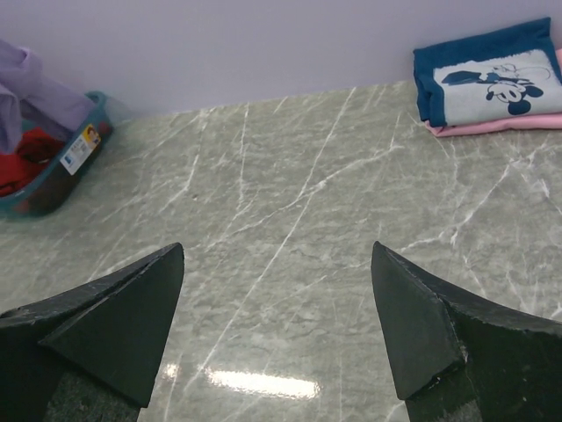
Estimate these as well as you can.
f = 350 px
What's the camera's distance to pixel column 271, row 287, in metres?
about 0.473 metres

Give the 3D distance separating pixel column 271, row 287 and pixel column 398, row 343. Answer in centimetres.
about 37.2 centimetres

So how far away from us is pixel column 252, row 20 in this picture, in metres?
about 0.654 metres

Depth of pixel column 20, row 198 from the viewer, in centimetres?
about 65.3 centimetres

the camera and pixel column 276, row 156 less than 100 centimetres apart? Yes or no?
yes

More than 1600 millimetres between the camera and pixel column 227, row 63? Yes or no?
no

